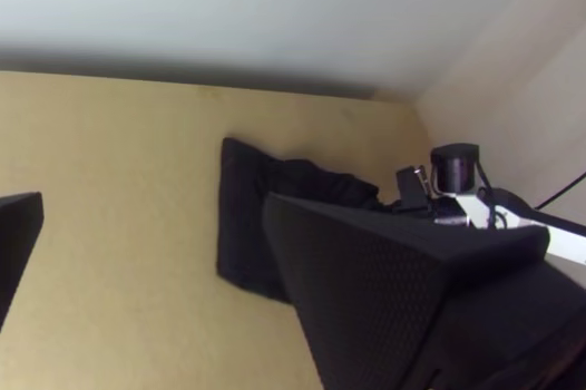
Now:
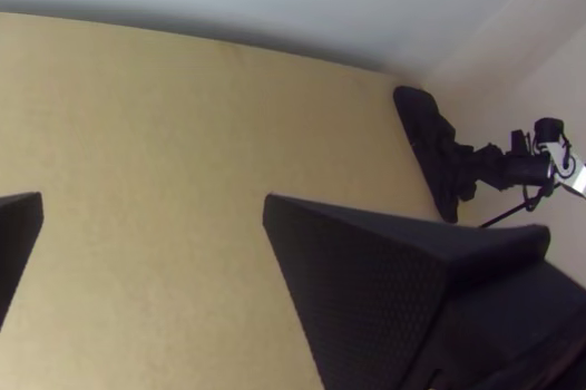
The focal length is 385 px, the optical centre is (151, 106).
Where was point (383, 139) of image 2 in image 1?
[370, 170]
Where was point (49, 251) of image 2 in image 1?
[33, 298]
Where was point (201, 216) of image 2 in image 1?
[177, 262]
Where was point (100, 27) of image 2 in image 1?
[81, 79]
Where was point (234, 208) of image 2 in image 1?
[211, 253]
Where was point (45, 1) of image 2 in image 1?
[30, 50]
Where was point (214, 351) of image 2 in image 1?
[190, 387]
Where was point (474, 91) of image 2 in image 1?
[472, 104]
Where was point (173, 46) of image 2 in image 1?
[152, 94]
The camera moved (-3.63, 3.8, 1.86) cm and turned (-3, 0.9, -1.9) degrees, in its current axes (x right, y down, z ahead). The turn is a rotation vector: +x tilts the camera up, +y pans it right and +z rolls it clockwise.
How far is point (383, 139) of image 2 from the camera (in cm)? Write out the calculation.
In image 1: (370, 170)
Lens distortion: too large to triangulate
Depth by eye: about 61.3 cm
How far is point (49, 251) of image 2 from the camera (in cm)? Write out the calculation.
In image 1: (33, 298)
Lens distortion: too large to triangulate
Depth by eye: about 32.8 cm
